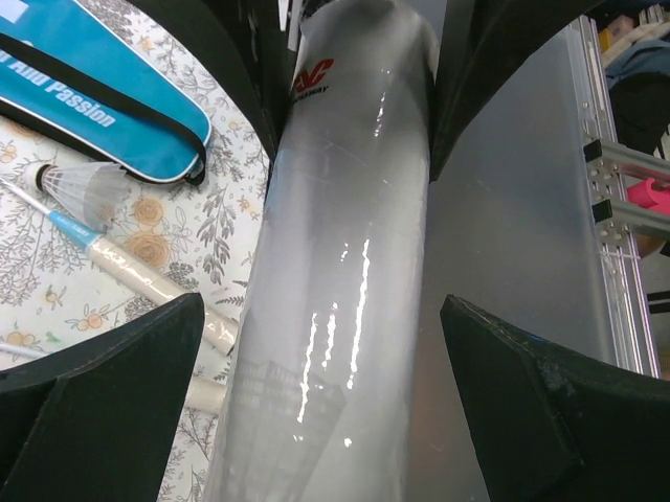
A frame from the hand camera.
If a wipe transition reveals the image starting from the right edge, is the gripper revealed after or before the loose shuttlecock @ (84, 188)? before
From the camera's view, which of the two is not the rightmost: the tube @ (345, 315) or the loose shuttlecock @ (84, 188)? the loose shuttlecock
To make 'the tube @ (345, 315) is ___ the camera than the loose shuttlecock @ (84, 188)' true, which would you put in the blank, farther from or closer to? closer to
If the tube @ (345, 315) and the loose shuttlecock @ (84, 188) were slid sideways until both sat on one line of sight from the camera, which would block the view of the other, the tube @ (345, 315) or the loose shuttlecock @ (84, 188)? the tube
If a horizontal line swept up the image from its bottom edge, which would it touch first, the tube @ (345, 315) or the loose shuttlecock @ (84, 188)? the tube
